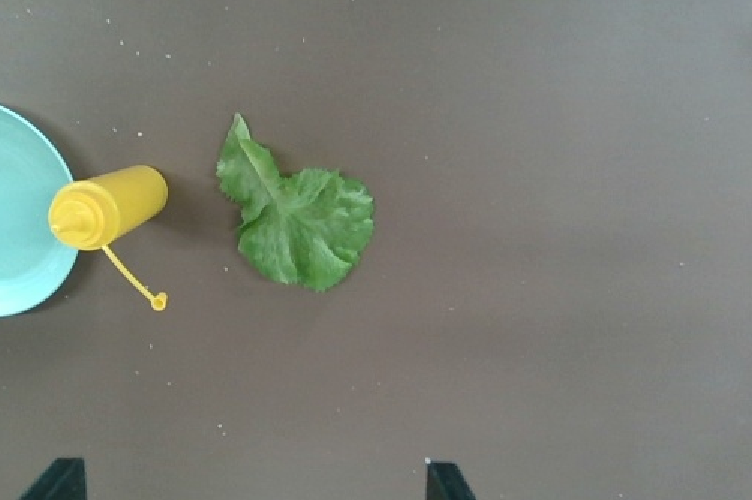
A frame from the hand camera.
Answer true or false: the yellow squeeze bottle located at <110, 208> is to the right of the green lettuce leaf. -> False.
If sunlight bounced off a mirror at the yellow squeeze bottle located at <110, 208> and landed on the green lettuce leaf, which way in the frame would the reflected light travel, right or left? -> Right.
